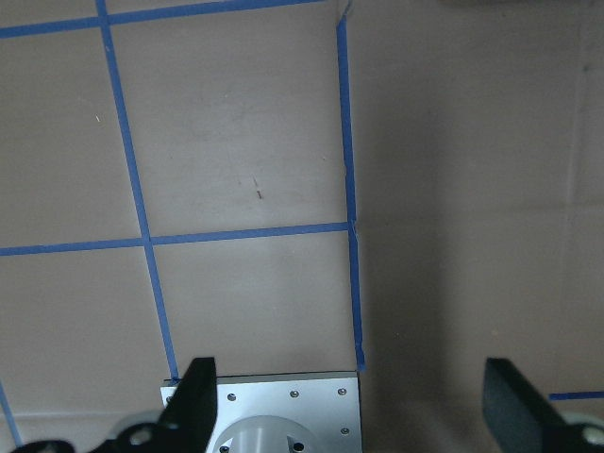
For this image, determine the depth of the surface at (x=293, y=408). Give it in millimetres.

572 mm

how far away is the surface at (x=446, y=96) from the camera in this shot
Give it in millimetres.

462 mm

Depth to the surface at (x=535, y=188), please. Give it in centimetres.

48.8 cm

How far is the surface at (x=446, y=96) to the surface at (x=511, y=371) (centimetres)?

39.0 cm

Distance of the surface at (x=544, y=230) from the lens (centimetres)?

50.3 cm

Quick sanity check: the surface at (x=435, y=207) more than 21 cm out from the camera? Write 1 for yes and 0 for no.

1

